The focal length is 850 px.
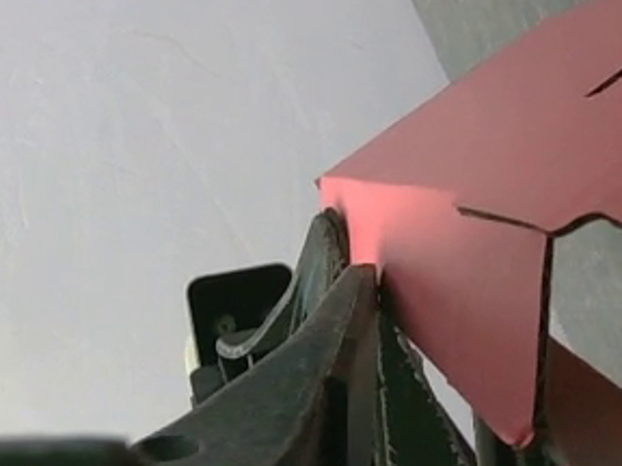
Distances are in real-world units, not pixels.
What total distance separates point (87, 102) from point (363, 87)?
8.89 inches

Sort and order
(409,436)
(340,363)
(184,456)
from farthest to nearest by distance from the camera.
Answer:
(409,436) → (340,363) → (184,456)

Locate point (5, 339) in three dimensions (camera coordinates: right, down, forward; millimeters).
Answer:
(-237, 83, 708)

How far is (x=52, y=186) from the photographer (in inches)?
28.10

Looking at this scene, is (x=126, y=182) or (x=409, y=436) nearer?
(x=409, y=436)

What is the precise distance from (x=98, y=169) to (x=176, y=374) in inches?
6.96

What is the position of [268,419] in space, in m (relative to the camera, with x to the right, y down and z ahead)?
(-0.004, 0.018, 0.086)

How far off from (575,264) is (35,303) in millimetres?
433

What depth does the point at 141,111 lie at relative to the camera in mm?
712

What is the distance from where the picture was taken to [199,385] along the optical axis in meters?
0.289

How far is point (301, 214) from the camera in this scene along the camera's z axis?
0.695 metres

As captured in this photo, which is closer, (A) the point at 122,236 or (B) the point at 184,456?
(B) the point at 184,456

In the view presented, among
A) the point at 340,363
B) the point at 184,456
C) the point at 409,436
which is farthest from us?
the point at 409,436

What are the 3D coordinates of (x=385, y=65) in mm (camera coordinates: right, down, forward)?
(63, -140, 698)

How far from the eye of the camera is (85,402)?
2.292 ft

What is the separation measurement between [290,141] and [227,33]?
10.5 cm

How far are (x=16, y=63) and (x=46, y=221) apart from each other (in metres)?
0.133

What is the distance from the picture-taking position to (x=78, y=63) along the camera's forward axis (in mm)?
720

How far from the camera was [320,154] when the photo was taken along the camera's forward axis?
2.286ft

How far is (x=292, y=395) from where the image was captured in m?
0.093

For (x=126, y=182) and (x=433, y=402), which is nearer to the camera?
(x=433, y=402)

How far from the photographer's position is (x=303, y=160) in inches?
27.49

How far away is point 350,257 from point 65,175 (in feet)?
1.876
